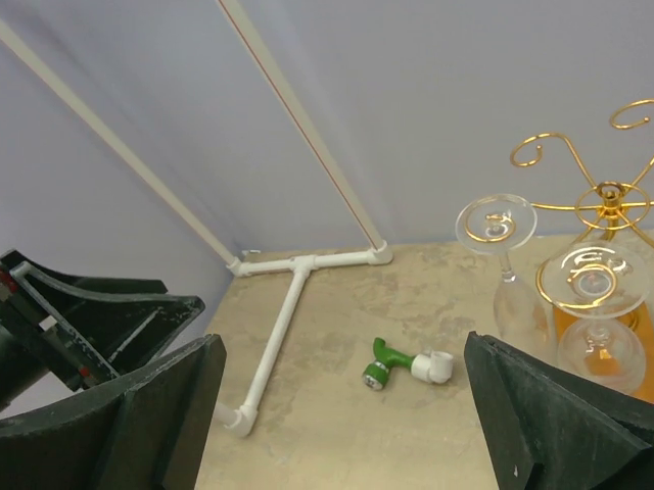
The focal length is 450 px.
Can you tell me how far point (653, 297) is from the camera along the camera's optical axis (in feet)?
2.00

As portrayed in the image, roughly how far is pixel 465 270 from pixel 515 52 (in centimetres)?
37.8

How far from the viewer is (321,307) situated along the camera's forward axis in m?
0.90

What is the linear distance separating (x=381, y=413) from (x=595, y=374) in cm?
38.6

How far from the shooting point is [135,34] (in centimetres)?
75.3

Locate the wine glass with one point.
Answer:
(514, 306)

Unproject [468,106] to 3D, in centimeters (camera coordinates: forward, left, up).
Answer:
(64.1, -20.7, 20.3)

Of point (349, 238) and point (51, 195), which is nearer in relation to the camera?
point (51, 195)

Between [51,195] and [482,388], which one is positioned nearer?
[482,388]

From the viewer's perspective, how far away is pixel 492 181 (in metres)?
0.73

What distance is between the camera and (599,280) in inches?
12.00

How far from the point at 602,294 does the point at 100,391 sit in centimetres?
31.4

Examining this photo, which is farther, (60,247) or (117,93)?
(117,93)

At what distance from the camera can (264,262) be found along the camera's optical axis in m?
1.05

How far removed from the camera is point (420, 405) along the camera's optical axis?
2.186 feet

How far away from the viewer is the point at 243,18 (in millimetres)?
562

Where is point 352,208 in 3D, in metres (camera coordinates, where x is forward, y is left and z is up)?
(0.785, -0.045, 0.064)

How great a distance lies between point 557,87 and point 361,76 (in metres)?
0.27
